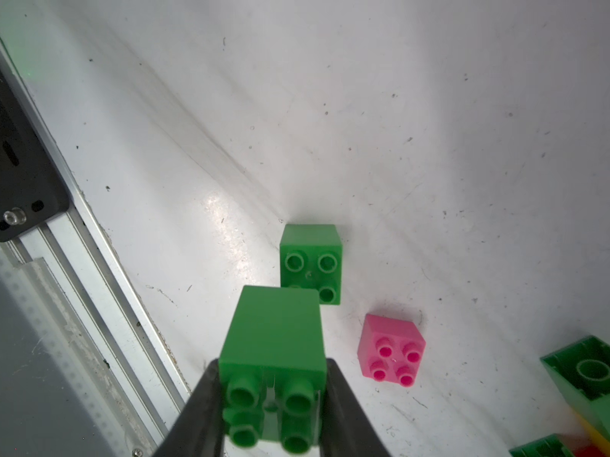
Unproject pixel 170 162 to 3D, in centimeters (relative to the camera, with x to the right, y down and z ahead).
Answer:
(-8.8, -4.0, 15.6)

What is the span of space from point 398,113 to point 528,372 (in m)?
0.180

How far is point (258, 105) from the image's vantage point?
5.83 inches

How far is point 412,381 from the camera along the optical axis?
164mm

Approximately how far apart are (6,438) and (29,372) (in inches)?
3.77

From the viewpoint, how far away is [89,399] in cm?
20.7

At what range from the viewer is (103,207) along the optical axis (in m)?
0.164

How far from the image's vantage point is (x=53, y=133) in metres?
0.152

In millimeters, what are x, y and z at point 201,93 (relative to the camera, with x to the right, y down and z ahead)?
(-62, -76, 146)

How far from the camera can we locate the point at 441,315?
180 mm

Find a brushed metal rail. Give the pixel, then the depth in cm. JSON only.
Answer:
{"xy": [106, 253], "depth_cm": 17.4}

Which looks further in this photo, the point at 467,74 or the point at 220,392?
the point at 467,74

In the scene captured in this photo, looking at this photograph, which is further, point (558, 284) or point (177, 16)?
point (558, 284)

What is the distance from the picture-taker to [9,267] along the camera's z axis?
17.6cm

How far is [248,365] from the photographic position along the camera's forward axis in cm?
7.3

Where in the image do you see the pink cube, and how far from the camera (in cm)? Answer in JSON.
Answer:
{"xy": [391, 347], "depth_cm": 15.9}

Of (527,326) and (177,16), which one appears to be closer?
(177,16)

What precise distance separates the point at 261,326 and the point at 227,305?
0.346ft

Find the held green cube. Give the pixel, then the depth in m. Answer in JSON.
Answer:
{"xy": [274, 336], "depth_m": 0.083}

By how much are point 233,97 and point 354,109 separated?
0.231 ft
